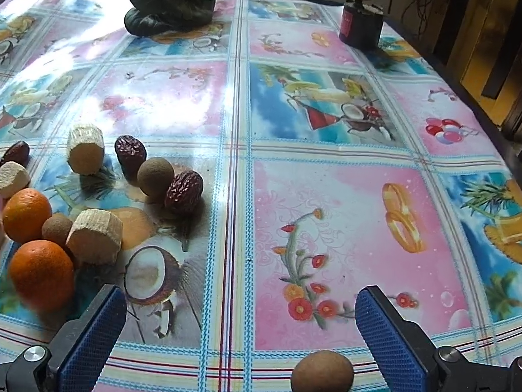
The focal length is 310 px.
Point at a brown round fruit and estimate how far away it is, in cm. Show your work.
Position in the image: (156, 174)
Edges: (145, 193), (164, 159)
Size in the image = sqrt((164 - 145)^2 + (193 - 159)^2) = 39 px
True size ≈ 2.3 cm
Distance from the camera = focal length * true size / size in the image = 310 * 2.3 / 39 = 18.3 cm
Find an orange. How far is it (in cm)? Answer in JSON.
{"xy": [39, 269], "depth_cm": 11.8}
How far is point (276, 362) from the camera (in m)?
0.13
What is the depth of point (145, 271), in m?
0.15
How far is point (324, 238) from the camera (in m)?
0.17
